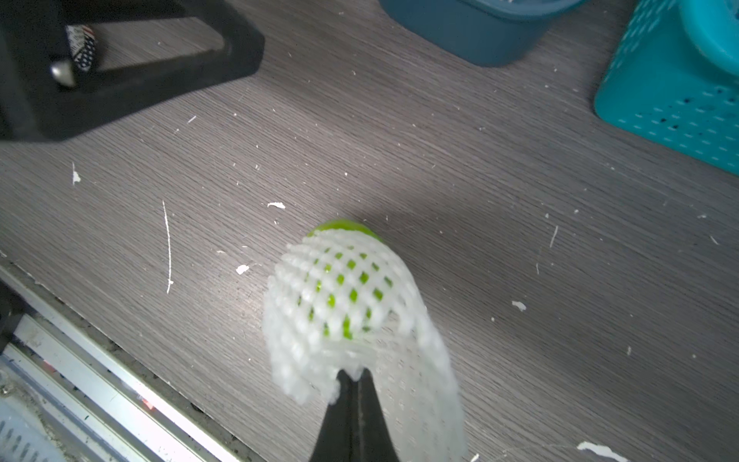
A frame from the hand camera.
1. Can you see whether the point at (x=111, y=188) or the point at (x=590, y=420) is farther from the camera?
The point at (x=111, y=188) is the more distant one.
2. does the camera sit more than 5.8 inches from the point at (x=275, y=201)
Yes
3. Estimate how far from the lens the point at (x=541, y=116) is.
I'd say 7.9 inches.
